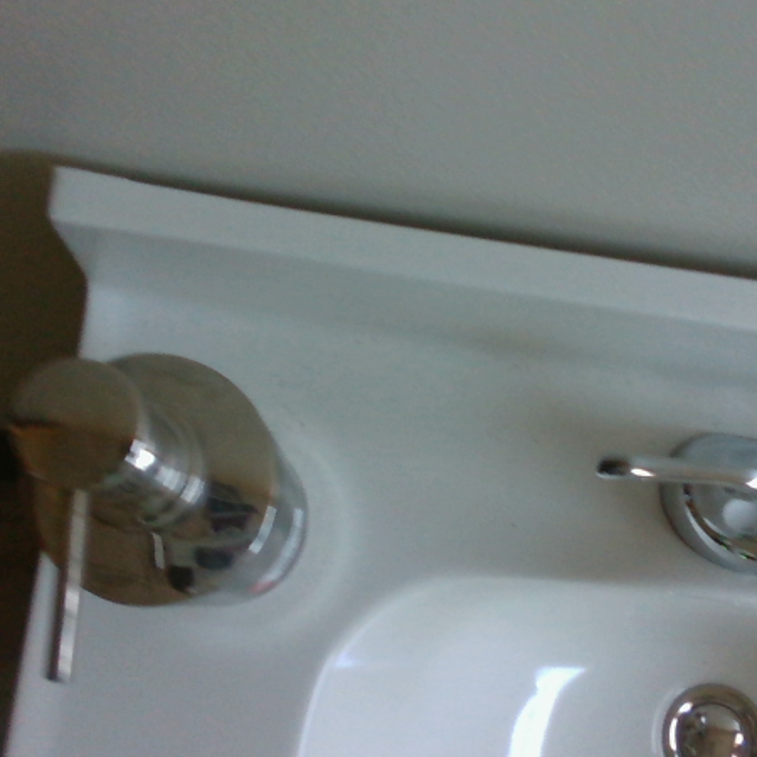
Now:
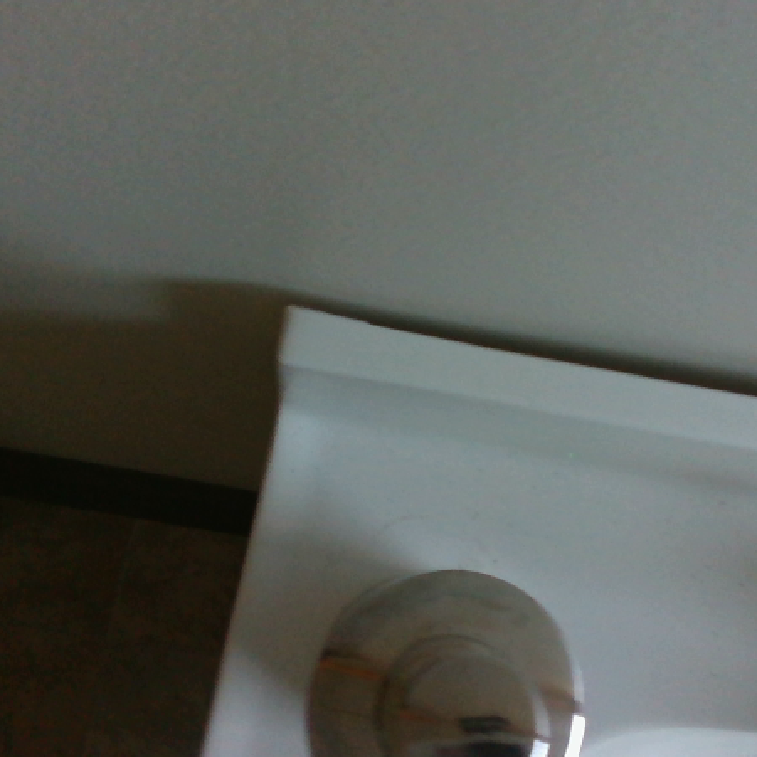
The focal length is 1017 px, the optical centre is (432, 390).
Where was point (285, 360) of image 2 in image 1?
[55, 216]
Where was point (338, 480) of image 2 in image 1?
[148, 352]
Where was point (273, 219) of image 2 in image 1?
[2, 62]
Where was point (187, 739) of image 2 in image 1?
hidden
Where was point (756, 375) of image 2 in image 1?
[511, 227]
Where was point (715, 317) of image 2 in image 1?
[430, 149]
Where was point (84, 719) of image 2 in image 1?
hidden
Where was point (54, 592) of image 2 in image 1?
[14, 565]
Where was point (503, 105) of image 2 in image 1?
out of view
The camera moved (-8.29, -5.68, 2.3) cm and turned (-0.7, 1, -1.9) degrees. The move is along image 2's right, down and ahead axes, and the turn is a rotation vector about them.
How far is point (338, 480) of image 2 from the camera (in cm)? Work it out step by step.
Match in image 1: (148, 352)
Lens distortion: small
With the camera's turn undone = (148, 352) rotated by (0.7, -1, 1.9) degrees = (130, 330)
Parallax in x = 130 - 338 = -208 px
Pixels from centre = 130 - 432 = -302 px
Depth = (focal length · move right - pixels from centre · move ahead) / parallax = (1017 · (-8.29) - (-302) · 2.3) / (-208) = (-8430.93 - (-694.6)) / (-208) = -7736.33 / (-208) = 37.2 cm
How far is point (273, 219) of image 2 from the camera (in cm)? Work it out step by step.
Match in image 1: (2, 62)
Lens distortion: small
With the camera's turn undone = (2, 62) rotated by (0.7, -1, 1.9) degrees = (-9, 31)
Parallax in x = -9 - 273 = -282 px
Pixels from centre = -9 - 432 = -441 px
Depth = (focal length · move right - pixels from centre · move ahead) / parallax = (1017 · (-8.29) - (-441) · 2.3) / (-282) = (-8430.93 - (-1014.3)) / (-282) = -7416.63 / (-282) = 26.3 cm
